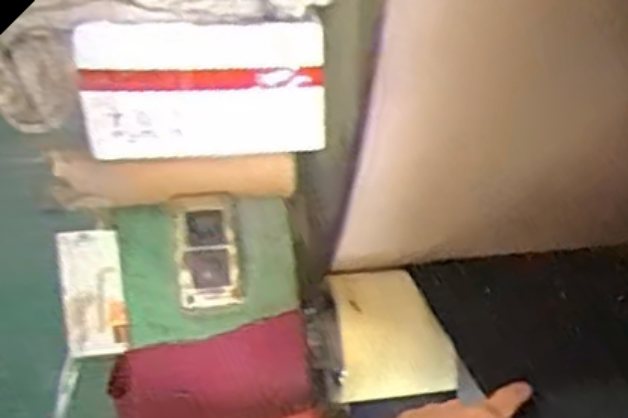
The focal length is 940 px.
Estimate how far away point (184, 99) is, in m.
0.599
